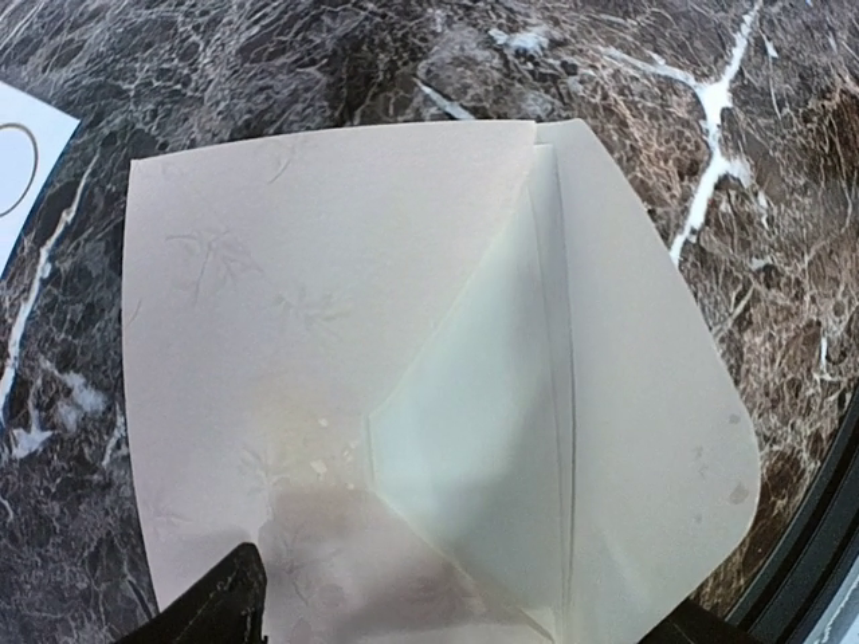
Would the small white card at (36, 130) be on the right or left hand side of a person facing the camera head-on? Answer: Right
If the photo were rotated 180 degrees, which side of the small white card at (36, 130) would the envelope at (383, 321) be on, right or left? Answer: Left
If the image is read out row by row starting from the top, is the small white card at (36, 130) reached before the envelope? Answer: Yes
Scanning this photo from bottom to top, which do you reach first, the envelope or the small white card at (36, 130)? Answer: The envelope
